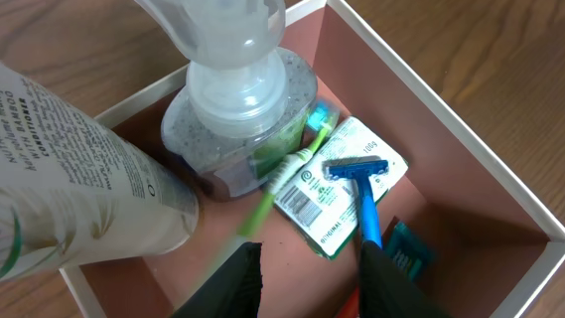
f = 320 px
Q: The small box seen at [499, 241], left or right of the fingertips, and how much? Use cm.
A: Right: 12.3 centimeters.
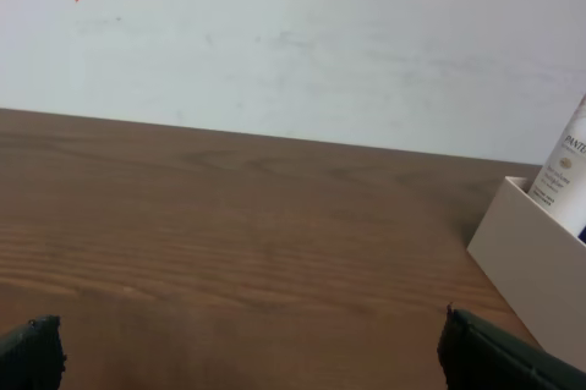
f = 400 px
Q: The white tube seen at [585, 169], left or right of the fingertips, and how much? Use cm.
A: Right: 27.0 centimeters.
